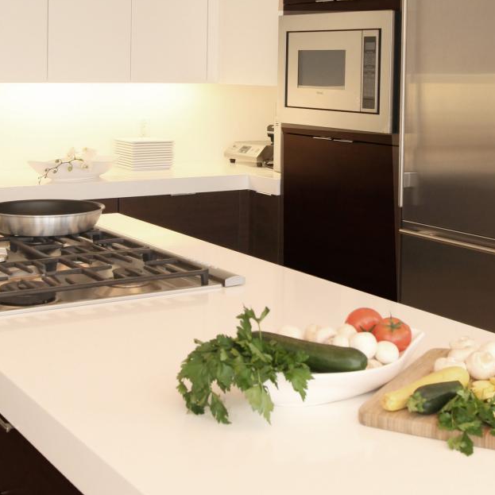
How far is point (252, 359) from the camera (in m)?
1.439
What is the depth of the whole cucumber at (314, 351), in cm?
155.1
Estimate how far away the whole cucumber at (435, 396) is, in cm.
146.5
